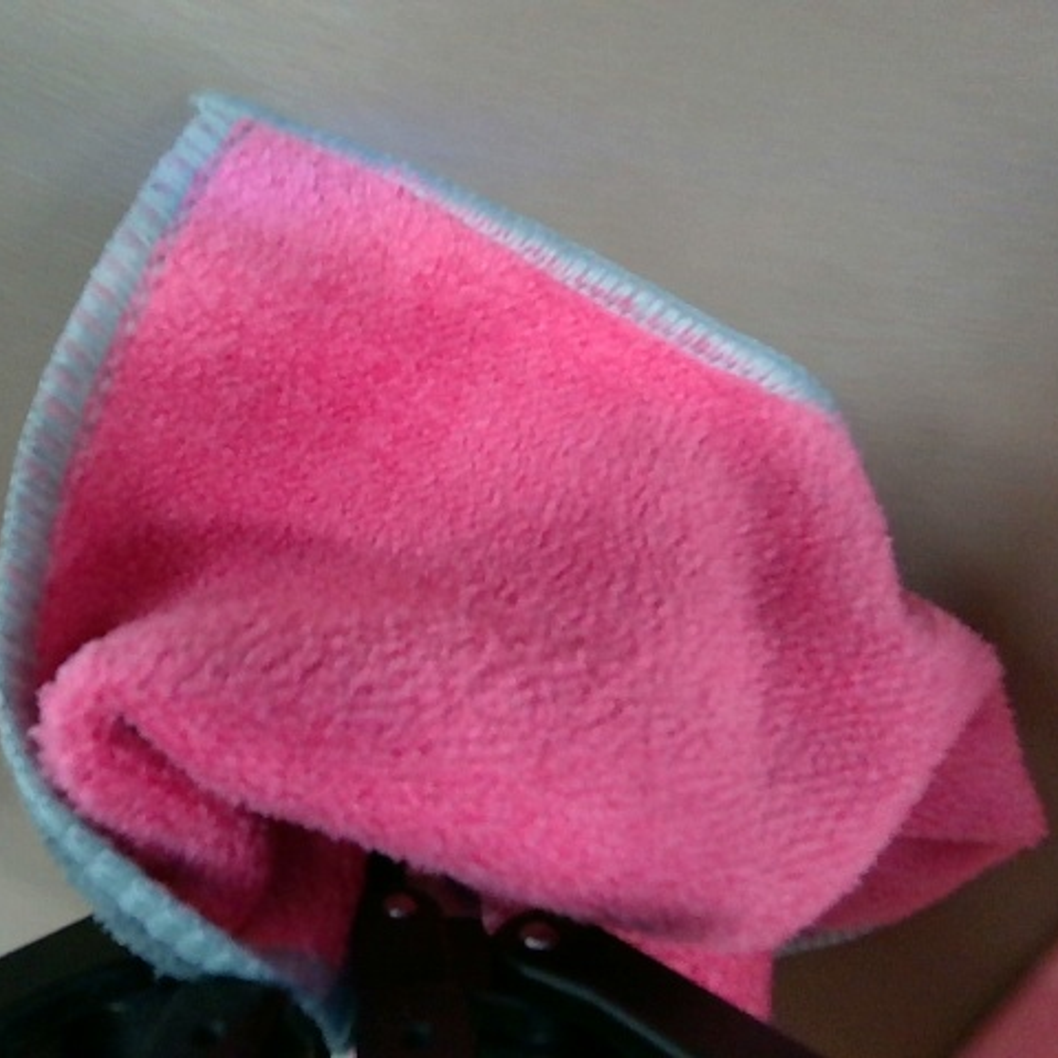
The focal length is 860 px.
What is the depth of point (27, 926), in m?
0.17
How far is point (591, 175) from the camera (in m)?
0.12
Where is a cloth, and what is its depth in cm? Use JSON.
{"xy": [488, 662], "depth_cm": 11.0}
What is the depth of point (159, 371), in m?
0.13
